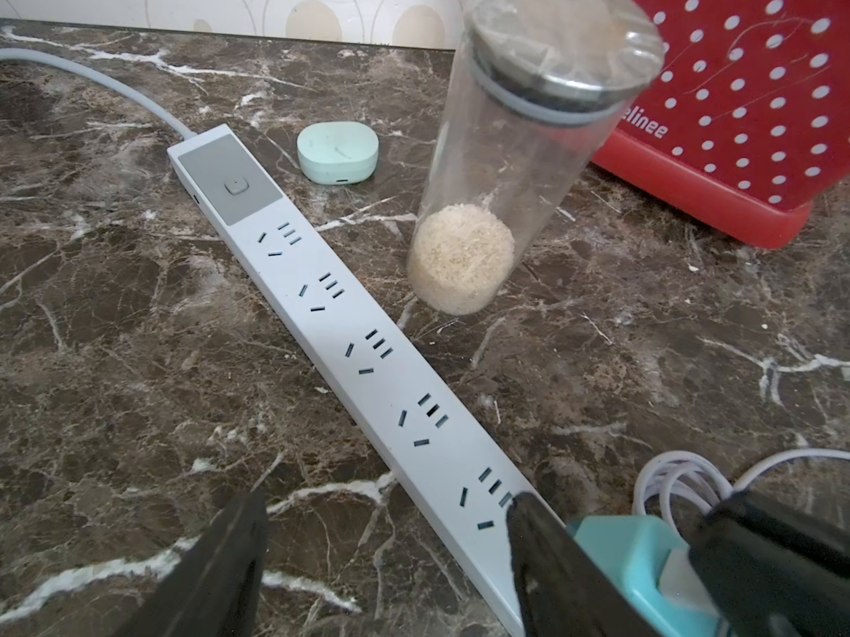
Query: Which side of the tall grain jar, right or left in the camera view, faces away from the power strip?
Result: right
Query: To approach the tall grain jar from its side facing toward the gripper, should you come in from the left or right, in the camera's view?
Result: left
